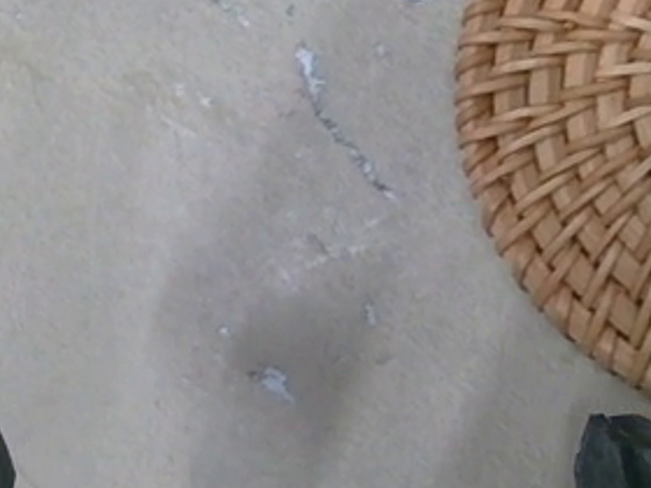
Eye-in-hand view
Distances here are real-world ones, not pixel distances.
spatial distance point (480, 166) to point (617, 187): 0.8 inches.
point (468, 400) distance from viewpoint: 6.3 inches.
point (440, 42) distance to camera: 6.2 inches.
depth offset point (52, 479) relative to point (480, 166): 1.9 inches.
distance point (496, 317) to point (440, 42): 1.7 inches.
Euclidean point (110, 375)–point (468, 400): 2.8 inches.
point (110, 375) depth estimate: 7.5 inches.
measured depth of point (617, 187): 5.7 inches.
